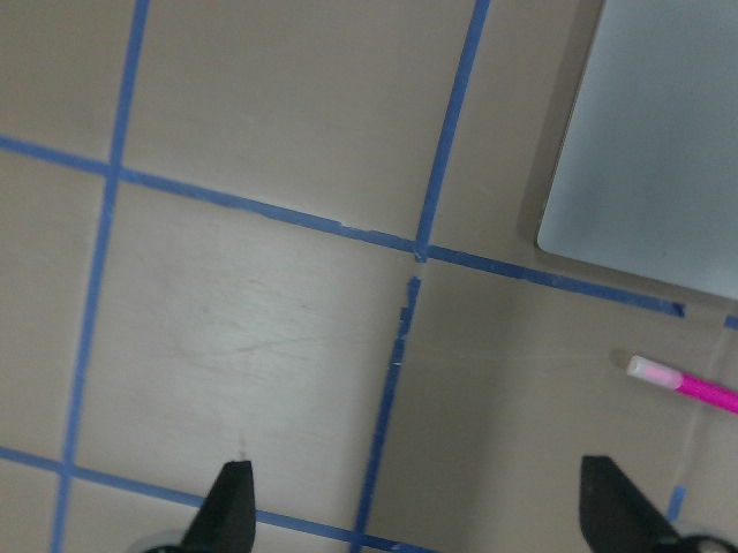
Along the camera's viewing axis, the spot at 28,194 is 37.7 centimeters out.
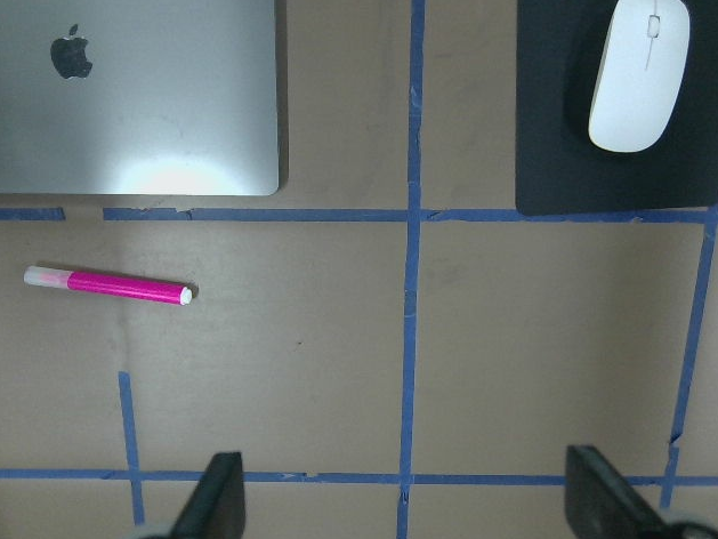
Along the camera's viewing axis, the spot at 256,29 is 38.5 centimeters out.
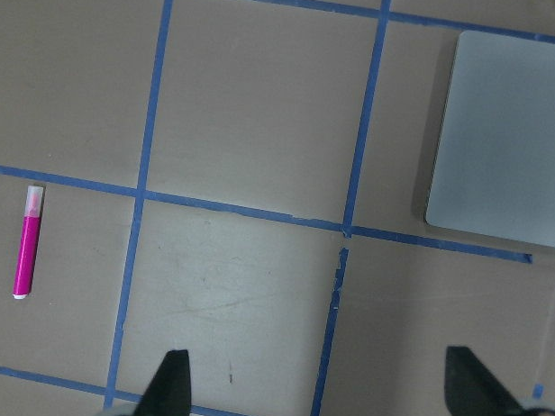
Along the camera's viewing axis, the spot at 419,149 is 46.1 centimeters out.
